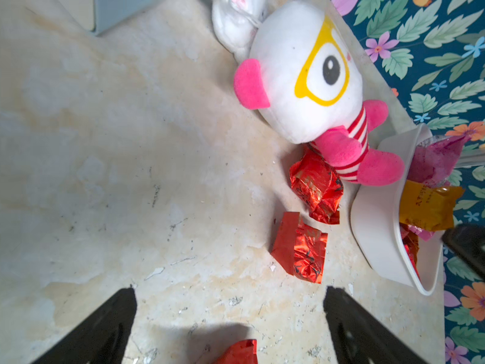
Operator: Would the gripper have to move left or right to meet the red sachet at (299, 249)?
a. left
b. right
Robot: b
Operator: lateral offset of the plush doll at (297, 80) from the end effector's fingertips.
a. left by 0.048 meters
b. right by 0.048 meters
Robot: b
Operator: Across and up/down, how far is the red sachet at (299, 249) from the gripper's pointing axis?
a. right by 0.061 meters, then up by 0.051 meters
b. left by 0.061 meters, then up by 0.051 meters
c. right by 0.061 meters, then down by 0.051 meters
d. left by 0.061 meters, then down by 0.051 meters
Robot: c
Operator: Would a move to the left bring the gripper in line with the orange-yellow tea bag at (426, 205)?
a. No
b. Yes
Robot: a
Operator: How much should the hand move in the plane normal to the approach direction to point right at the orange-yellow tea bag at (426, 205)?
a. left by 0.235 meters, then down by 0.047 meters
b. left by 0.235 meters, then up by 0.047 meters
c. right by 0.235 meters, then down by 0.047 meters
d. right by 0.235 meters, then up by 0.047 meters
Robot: c
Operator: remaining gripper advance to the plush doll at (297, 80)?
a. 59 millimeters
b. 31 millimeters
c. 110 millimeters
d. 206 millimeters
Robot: c
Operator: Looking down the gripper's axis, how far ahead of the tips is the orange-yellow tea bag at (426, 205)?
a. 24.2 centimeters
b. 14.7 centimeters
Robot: b
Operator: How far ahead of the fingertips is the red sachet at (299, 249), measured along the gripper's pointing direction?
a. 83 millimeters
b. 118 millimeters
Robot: a
